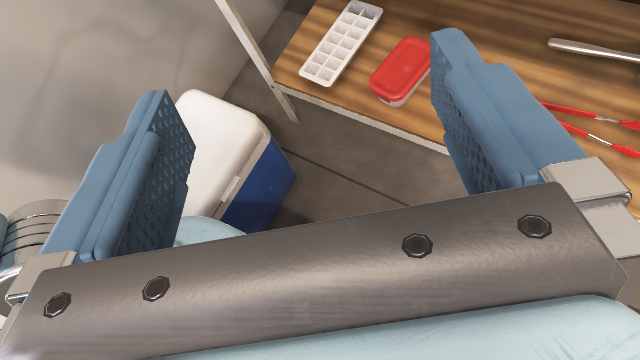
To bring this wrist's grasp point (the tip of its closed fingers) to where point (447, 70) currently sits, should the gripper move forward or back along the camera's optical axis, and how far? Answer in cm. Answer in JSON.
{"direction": "back", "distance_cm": 2.8}

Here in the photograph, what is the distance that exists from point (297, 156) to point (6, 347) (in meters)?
1.212

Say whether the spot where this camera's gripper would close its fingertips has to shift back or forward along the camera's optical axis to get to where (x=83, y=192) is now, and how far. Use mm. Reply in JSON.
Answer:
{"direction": "back", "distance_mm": 43}

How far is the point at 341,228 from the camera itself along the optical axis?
0.068 meters

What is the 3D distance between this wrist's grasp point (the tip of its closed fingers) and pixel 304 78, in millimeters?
958

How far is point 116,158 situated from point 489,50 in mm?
1017

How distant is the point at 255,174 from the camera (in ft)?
3.349

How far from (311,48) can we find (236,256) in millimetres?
1108

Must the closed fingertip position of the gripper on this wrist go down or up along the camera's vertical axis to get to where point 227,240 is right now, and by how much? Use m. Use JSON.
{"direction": "down", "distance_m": 0.043}

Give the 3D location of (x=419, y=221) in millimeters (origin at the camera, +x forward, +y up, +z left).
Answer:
(66, -7, -16)

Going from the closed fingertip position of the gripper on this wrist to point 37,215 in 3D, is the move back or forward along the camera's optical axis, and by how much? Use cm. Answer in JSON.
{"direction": "forward", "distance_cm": 32.9}

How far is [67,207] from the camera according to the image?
103 mm

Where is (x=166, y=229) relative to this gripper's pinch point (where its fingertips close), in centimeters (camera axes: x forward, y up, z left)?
(-2.6, -4.8, 4.1)

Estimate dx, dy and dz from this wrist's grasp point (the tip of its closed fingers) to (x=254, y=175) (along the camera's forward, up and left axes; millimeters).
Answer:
(869, -21, 161)

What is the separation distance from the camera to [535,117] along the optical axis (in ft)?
0.304

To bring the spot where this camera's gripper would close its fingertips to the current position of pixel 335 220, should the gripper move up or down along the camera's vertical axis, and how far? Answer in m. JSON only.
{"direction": "down", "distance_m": 0.039}

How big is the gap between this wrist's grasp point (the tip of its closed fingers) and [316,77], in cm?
90.7

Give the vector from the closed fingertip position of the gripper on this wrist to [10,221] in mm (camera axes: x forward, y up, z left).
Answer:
(329, -82, 366)

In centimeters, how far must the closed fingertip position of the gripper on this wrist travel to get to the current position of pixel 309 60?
94.7

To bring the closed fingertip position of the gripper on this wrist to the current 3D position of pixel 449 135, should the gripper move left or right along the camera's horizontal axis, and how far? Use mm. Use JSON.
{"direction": "right", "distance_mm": 49}
